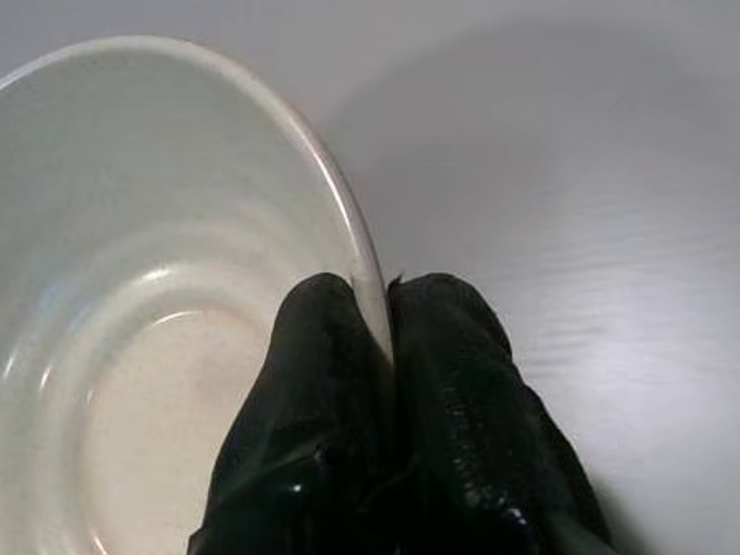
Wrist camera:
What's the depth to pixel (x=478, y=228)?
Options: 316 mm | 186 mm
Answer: 186 mm
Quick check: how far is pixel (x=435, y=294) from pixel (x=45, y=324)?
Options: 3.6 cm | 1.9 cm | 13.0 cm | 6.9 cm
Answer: 13.0 cm
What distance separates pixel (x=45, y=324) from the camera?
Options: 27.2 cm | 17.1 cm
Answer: 17.1 cm
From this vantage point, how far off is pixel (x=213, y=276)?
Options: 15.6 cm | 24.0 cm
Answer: 15.6 cm
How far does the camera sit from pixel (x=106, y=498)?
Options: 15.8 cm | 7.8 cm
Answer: 15.8 cm
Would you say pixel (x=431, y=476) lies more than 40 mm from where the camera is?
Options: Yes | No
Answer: Yes
